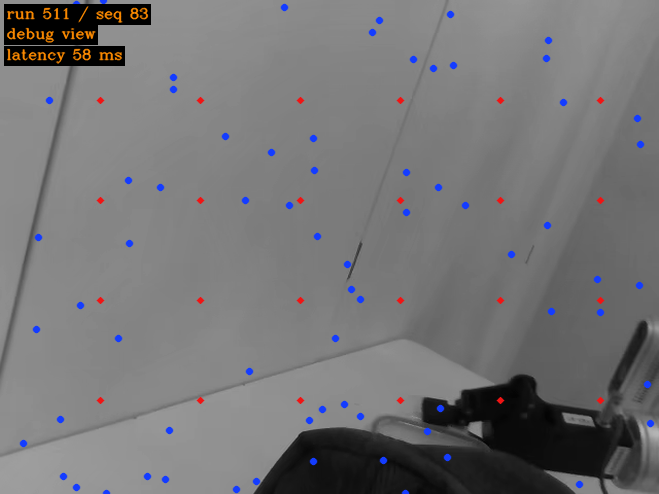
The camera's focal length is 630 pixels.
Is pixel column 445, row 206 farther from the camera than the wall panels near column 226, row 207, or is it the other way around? Pixel column 445, row 206.
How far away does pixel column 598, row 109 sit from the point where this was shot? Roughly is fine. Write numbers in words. One thousand two hundred thirty-eight millimetres.
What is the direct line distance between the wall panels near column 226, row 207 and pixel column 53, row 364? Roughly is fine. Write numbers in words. One hundred fifty-four millimetres.
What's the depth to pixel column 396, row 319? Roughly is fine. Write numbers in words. Eight hundred eighteen millimetres.
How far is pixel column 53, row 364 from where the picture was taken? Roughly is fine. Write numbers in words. Three hundred eighty-eight millimetres.
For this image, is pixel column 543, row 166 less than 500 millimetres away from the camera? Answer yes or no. No.
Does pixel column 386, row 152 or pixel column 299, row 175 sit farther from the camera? Pixel column 386, row 152.
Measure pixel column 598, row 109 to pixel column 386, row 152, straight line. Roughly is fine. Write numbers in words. Eight hundred five millimetres.
